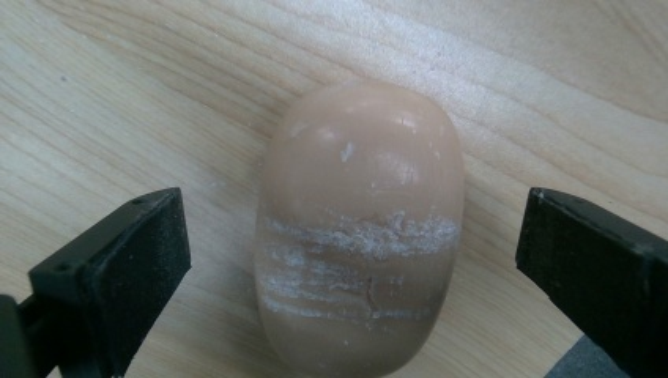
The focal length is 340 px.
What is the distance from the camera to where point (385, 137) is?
7.4cm

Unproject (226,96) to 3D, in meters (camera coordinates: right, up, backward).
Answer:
(-0.032, 0.027, -0.102)

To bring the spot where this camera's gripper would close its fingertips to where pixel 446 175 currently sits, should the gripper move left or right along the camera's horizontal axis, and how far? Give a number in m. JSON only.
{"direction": "right", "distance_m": 0.017}

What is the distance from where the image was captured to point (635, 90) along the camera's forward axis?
0.358 feet

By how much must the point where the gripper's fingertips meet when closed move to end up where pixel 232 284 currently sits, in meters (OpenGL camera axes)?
(-0.044, -0.027, -0.007)

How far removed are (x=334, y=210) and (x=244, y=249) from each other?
0.174 feet

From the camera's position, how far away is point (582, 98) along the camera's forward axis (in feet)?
0.358

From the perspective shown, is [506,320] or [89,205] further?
[506,320]

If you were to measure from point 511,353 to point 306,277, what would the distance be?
104 mm

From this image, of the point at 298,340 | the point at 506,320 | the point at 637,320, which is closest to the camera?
the point at 637,320

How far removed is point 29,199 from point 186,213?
0.161 feet

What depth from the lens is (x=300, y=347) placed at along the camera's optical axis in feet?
0.280

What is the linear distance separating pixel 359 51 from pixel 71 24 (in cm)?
8.1

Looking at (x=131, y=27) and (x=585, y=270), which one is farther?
(x=131, y=27)

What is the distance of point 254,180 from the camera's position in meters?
0.109

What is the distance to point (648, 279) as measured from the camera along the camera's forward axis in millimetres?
60

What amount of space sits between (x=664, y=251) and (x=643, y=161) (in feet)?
0.247

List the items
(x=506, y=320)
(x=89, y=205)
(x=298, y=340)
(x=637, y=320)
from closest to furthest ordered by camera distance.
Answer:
(x=637, y=320)
(x=298, y=340)
(x=89, y=205)
(x=506, y=320)

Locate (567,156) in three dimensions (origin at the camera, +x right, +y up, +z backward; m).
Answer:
(0.079, 0.011, -0.114)

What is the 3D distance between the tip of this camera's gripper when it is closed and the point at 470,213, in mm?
39

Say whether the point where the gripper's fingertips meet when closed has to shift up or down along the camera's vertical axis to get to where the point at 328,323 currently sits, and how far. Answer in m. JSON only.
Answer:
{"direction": "down", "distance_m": 0.026}

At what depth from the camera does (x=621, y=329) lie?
0.215 ft

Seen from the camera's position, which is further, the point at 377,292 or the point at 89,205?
the point at 89,205

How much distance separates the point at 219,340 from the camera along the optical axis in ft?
0.411

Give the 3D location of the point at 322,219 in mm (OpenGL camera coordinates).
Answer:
(-2, -7, -76)

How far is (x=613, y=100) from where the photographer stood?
110 millimetres

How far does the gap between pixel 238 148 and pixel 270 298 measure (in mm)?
48
